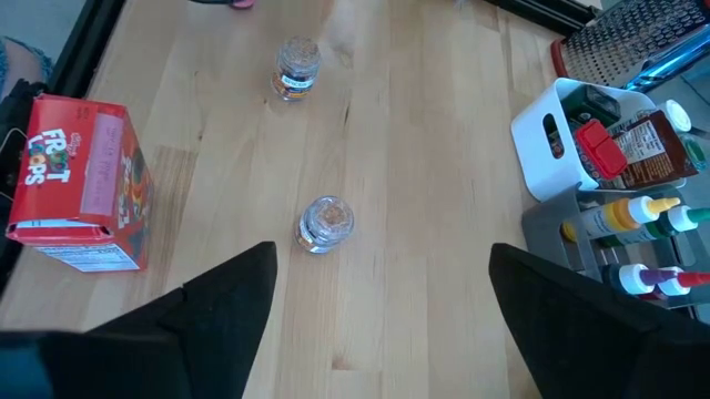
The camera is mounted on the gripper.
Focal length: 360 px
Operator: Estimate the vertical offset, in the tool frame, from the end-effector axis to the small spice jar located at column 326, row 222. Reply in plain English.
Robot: Move 0.063 m down.
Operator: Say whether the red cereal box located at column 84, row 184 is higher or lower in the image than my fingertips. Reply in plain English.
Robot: In the image, the red cereal box located at column 84, row 184 appears higher than the fingertips.
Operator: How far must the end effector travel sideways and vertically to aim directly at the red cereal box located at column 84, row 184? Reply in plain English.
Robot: It needs 0.139 m left and 0.001 m up.
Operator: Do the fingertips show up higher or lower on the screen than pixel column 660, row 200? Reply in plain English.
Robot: In the photo, the fingertips appear lower than pixel column 660, row 200.
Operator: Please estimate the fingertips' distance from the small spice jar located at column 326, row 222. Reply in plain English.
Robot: 0.180 m.
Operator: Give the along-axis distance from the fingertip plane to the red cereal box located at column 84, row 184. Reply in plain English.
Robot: Roughly 0.067 m ahead of the tips.
